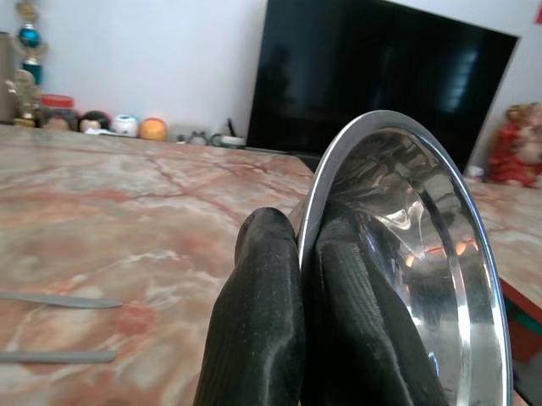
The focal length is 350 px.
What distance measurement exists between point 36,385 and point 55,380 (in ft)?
0.035

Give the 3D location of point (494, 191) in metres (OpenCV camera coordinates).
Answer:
(0.645, -0.030, 0.985)

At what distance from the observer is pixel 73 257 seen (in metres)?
0.367

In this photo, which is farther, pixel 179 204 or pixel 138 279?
pixel 179 204

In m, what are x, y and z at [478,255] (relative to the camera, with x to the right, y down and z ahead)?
(0.105, 0.027, 0.173)

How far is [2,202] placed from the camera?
0.452 m

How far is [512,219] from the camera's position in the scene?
2.567 ft

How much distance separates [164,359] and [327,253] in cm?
24.7

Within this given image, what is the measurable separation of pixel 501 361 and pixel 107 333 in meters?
0.275

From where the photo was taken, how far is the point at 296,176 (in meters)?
0.782

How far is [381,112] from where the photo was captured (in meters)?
0.121

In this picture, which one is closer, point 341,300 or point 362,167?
point 341,300

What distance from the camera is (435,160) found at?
156mm

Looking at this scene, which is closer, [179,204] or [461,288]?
[461,288]

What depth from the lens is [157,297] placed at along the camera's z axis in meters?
0.332

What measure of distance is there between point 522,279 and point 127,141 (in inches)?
32.86

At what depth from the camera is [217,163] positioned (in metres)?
0.770
